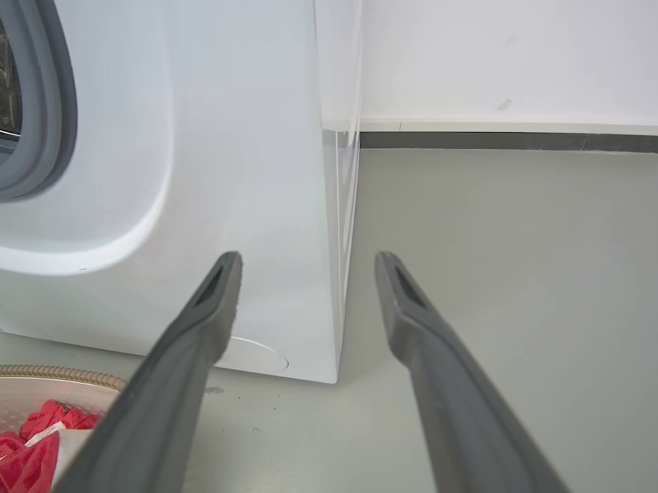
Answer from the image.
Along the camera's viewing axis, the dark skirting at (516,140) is seventy-seven centimetres out.
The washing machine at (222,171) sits nineteen centimetres from the camera.
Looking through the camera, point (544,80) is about sixty-eight centimetres away.
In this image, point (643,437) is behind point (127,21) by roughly twenty-six centimetres.
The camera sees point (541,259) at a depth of fifty-nine centimetres.
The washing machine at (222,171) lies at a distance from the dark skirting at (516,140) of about seventy-eight centimetres.
